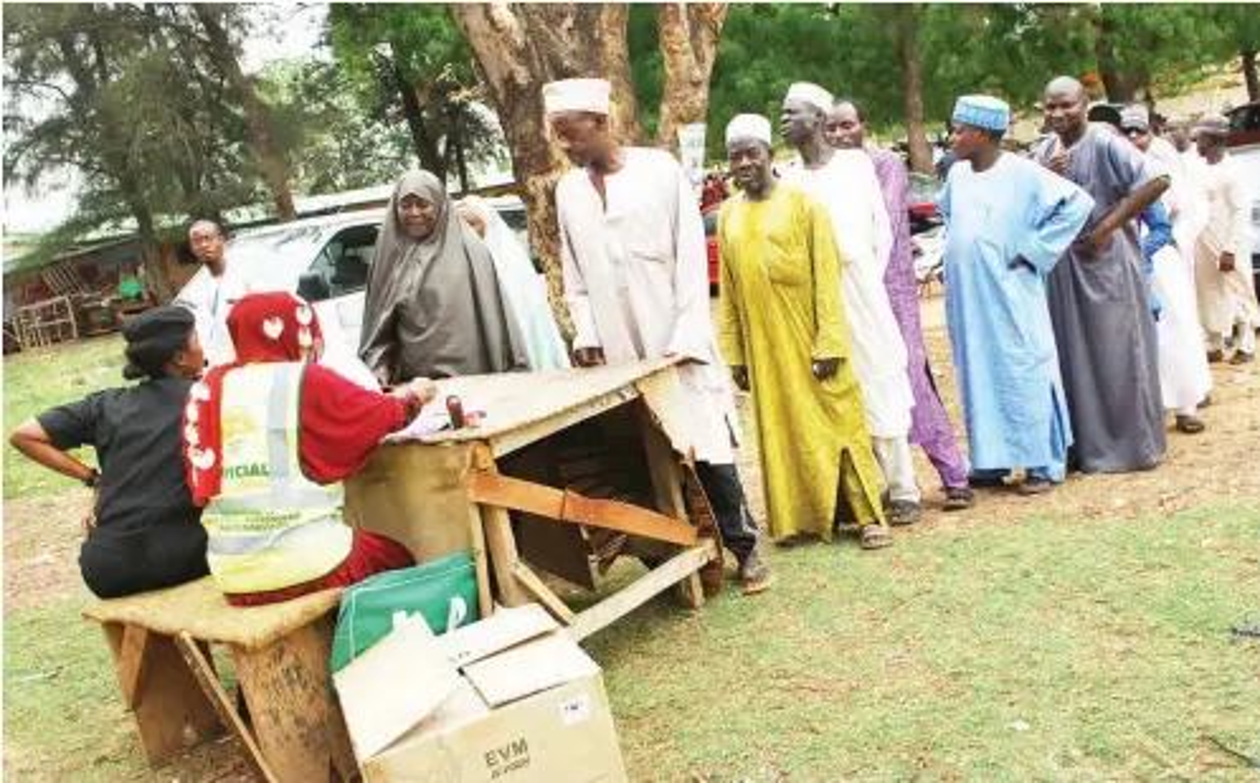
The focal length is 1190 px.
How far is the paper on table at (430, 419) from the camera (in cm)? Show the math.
Edges: (386, 438), (486, 416)
Real size ≈ 31.2 cm
Size in the image = √((486 − 386)² + (438 − 416)²) = 102 px
Distance from the camera = focal length × real size ÷ size in the image = 1190 × 31.2 ÷ 102 = 364.0 cm
